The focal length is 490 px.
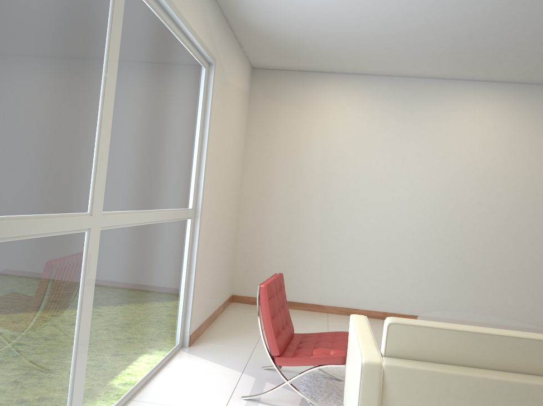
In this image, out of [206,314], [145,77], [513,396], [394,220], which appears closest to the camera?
[513,396]

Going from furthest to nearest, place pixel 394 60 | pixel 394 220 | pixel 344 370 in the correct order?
1. pixel 394 220
2. pixel 394 60
3. pixel 344 370

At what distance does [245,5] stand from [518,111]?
3.92 m

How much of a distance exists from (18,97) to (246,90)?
4664mm

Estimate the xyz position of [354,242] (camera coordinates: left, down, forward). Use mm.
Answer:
(-1082, 516, 6536)

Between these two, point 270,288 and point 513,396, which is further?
point 270,288

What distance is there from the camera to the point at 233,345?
4.81 metres

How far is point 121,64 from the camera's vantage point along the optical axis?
8.99ft

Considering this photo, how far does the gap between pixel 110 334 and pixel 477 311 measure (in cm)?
495

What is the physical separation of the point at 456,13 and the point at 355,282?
11.7ft

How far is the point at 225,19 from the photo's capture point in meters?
4.83

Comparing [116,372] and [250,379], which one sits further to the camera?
[250,379]

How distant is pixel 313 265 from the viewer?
21.6 feet

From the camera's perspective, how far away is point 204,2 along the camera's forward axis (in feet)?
13.3

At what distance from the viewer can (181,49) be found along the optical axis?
376cm

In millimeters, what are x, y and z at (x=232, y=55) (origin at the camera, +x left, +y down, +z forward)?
(428, -1621, 5324)

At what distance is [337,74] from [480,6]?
263cm

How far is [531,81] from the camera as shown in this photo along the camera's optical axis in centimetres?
618

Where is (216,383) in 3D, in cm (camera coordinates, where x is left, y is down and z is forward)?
(41, 136, 383)

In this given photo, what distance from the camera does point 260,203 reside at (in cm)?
667

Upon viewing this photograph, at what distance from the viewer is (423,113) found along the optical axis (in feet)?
21.1

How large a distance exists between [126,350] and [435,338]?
78.1 inches

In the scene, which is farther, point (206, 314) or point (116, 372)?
point (206, 314)
